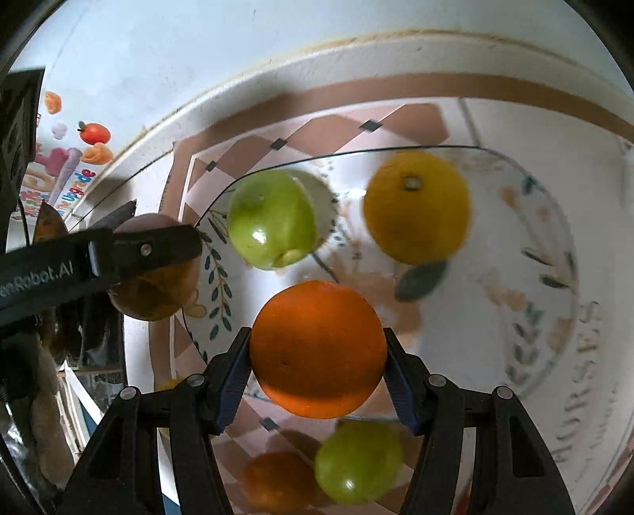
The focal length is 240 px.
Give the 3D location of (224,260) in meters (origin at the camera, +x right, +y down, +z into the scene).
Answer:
(-0.072, -0.007, 0.187)

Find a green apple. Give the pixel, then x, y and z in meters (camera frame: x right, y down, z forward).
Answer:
(274, 220), at (-0.021, -0.025, 0.122)

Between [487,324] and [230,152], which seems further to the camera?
[230,152]

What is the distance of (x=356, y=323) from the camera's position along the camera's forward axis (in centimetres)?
8.6

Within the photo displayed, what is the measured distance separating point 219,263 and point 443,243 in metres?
0.161

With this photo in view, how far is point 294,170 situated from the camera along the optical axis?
15.6 centimetres

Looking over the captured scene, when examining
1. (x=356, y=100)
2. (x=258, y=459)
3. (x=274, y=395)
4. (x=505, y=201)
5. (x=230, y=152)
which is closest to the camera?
(x=274, y=395)

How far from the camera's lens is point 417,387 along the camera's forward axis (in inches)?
2.67

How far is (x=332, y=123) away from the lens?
0.181 meters

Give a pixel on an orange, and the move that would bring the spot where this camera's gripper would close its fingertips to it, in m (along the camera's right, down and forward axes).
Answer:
(317, 349), offset (0.000, -0.009, -0.048)

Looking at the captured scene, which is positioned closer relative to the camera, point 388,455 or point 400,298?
point 388,455

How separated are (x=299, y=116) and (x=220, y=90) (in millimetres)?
93

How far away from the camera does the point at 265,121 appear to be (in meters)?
0.209

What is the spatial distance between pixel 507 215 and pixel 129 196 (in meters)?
0.474

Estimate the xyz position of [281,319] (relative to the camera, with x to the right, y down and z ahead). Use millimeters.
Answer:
(-13, 18, 89)

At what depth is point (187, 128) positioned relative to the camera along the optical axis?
0.236 m

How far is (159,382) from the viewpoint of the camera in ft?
0.727

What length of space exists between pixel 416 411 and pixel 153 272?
0.129 metres

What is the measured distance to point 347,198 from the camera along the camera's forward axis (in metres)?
0.156
